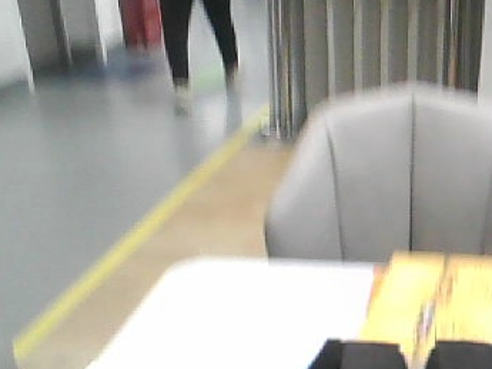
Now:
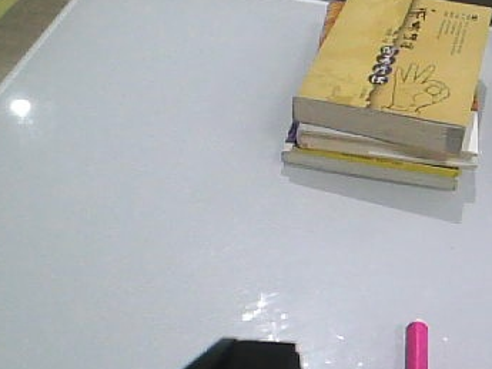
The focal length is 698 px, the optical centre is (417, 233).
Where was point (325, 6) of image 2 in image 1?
[371, 270]
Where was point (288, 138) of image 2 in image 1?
out of view
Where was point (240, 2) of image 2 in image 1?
[298, 276]
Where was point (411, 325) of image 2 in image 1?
out of view
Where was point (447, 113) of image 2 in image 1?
hidden
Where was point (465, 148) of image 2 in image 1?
out of view
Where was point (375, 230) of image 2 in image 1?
out of view
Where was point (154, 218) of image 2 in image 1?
out of view
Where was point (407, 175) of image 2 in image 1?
out of view
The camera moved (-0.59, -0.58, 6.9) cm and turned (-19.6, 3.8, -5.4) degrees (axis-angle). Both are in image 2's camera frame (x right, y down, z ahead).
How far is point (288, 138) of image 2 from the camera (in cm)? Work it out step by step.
In image 1: out of view, so can't triangulate
Depth by eye ≈ 60.2 cm
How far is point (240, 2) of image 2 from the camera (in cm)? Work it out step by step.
In image 1: (298, 276)
Lens distortion: small
With the camera's turn undone = (298, 276) rotated by (19.6, -3.8, 5.4) degrees = (251, 16)
Shift in y = 16 - 2 = 14 px
Pixels from centre = 16 - 233 = -217 px
Depth = (focal length · move down - pixels from centre · move ahead) / shift = (698 · (-0.58) - (-217) · 6.9) / 14 = (-404.84 - (-1497.3)) / 14 = 1092.46 / 14 = 78.0 cm
